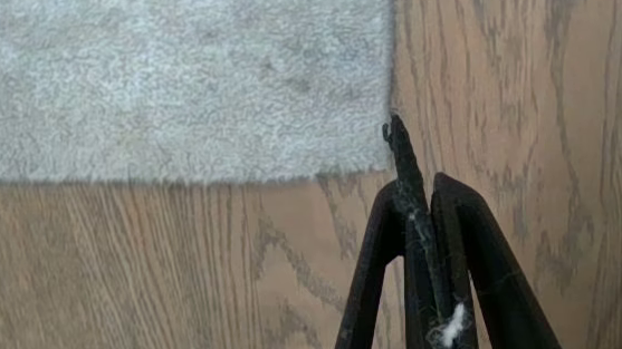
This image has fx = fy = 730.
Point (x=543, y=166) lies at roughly 19.3in from the camera.
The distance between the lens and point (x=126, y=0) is 18.0in.
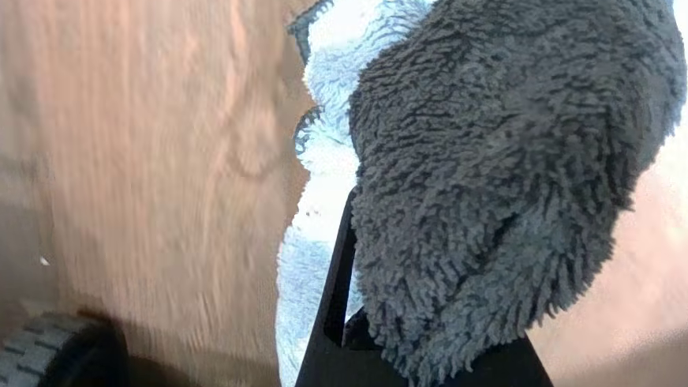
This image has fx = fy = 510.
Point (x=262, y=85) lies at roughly 15.3in from the camera.
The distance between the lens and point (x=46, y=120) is 17.2in.
